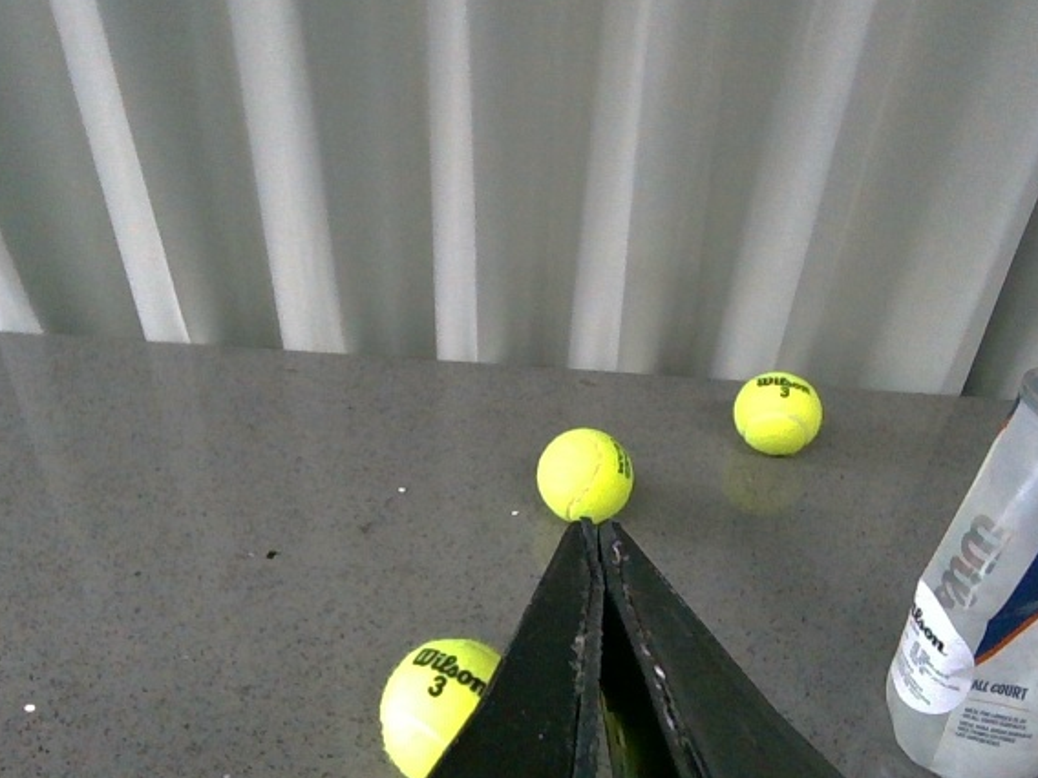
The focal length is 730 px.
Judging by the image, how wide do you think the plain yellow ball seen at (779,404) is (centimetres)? 6.8 cm
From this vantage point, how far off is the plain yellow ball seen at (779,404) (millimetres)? 582 mm
